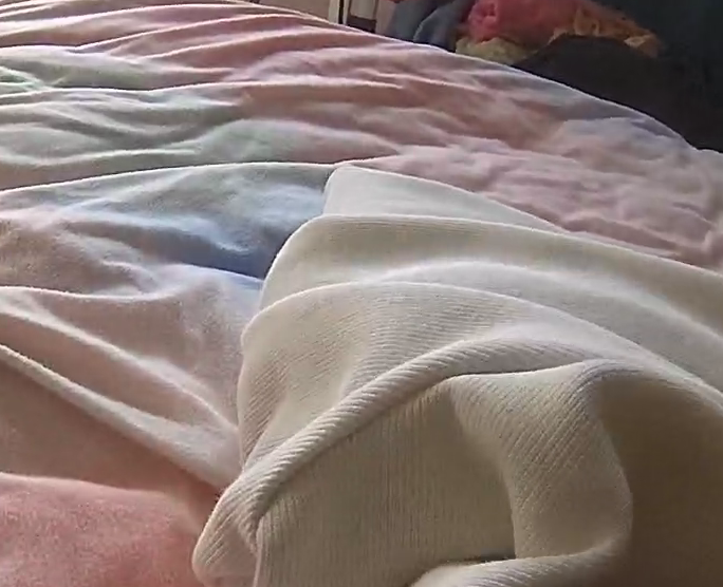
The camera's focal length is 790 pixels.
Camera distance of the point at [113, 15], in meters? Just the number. 0.561
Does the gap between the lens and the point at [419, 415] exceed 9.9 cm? Yes.
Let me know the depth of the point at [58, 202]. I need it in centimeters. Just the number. 32.4
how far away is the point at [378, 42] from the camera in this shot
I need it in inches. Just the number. 25.7
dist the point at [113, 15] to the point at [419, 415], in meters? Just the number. 0.524
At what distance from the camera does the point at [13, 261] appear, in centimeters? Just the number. 27.4
